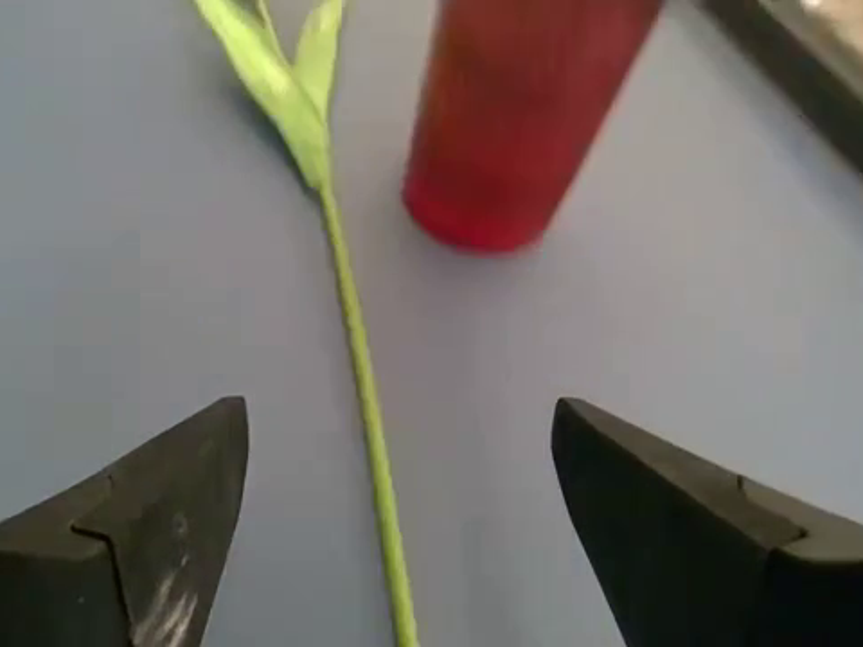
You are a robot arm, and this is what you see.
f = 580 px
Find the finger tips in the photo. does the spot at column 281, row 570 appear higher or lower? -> lower
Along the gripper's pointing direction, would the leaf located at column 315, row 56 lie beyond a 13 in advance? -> no
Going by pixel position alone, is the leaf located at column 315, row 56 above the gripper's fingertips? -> yes
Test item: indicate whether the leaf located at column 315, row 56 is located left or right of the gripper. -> left
